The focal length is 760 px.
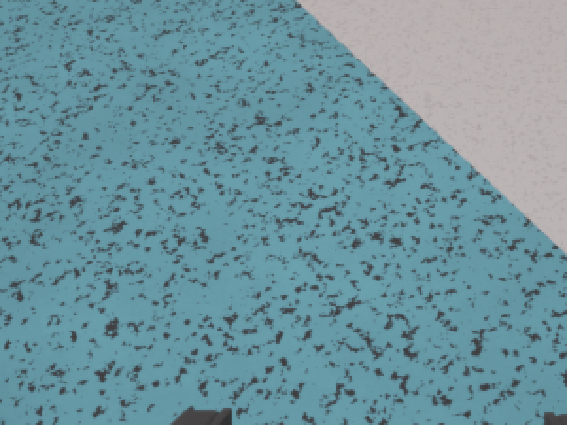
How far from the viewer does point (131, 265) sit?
26.4 cm

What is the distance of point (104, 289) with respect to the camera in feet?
0.848

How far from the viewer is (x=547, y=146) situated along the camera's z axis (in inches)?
10.74

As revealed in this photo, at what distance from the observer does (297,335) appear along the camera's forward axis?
0.759ft

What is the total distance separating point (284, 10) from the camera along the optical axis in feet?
1.196
